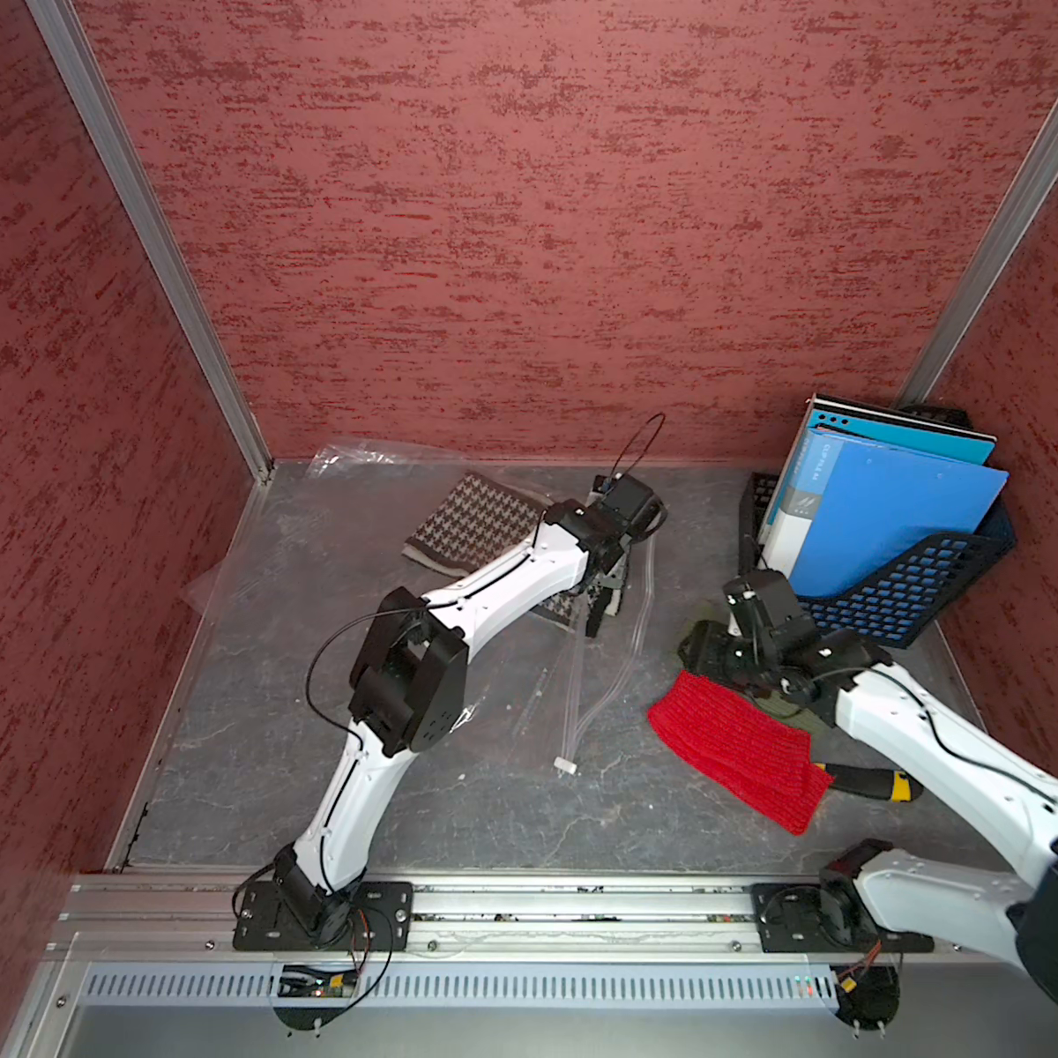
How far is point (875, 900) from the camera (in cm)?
62.8
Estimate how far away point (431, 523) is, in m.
1.105
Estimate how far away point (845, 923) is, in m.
0.663
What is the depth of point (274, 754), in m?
0.880
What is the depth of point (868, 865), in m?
0.656
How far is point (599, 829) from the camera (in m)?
0.823
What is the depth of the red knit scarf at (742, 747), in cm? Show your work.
Real size ≈ 12.3 cm
Endpoints: (717, 782), (767, 712)
Size in pixels = sqrt((767 - 717)^2 + (782 - 712)^2) = 86 px
Focal length ≈ 640 px
Depth = focal length * real size / size in pixels = 640 * 12.3 / 86 = 91.5 cm
